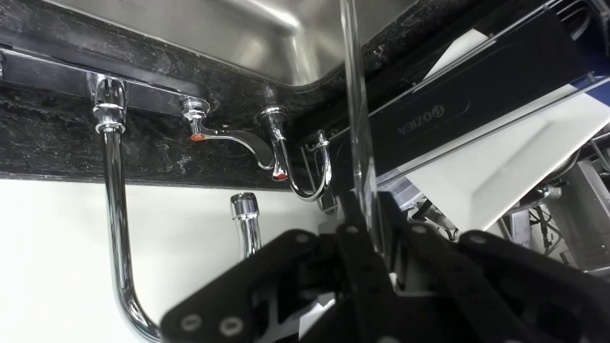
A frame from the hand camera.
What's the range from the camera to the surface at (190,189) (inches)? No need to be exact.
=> about 19 inches
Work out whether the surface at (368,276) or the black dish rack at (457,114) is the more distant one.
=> the black dish rack at (457,114)
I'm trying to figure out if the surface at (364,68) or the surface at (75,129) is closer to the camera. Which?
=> the surface at (75,129)
